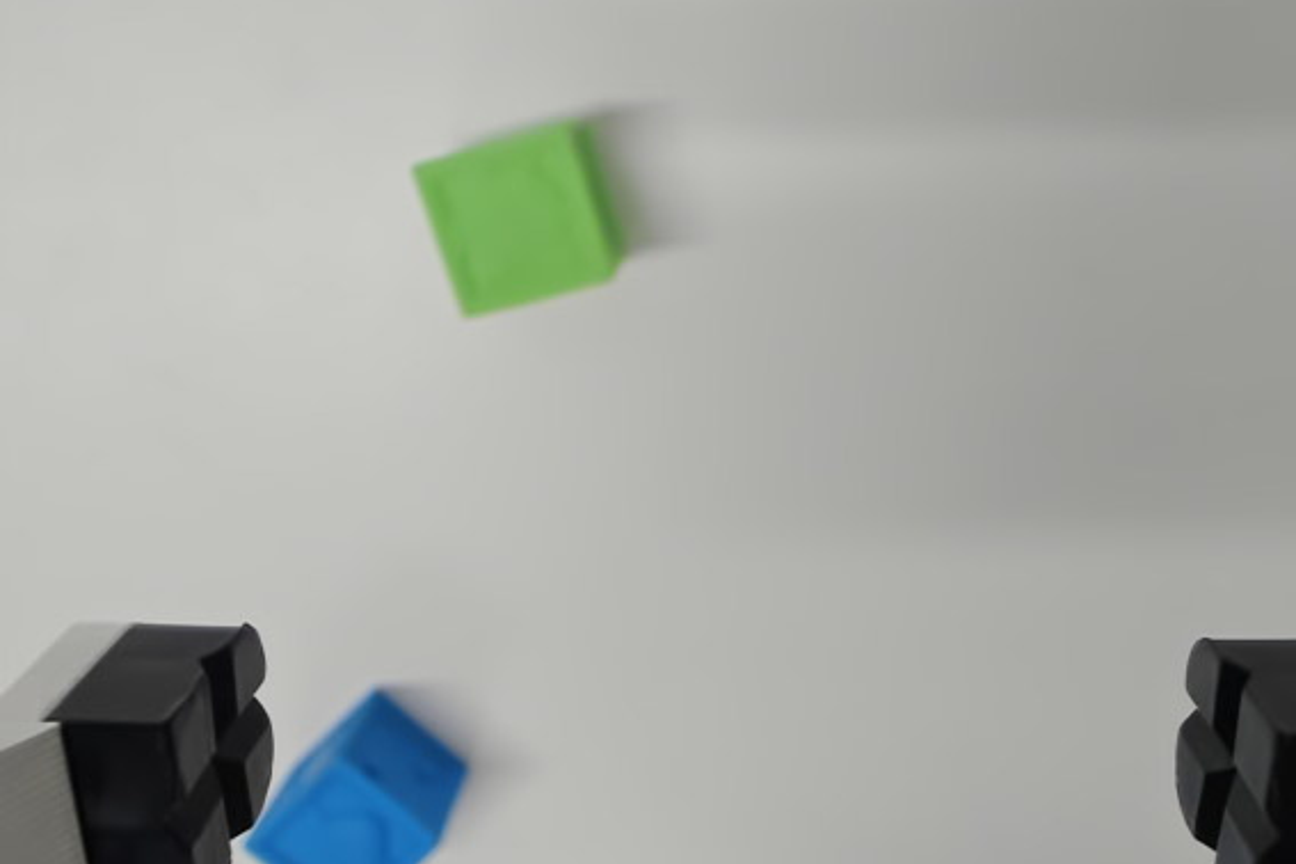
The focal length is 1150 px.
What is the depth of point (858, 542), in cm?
47.2
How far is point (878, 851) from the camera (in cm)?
50.3
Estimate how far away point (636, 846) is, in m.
0.50
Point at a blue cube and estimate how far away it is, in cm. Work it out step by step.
Pixel: (362, 810)
Edges: (305, 761), (419, 860)
Apparent span = √((419 - 305)² + (860 - 761)²) = 151 px
True span ≈ 5.8 cm
Distance from the camera = focal length · true span / apparent span = 1150 · 5.8 / 151 = 44.2 cm
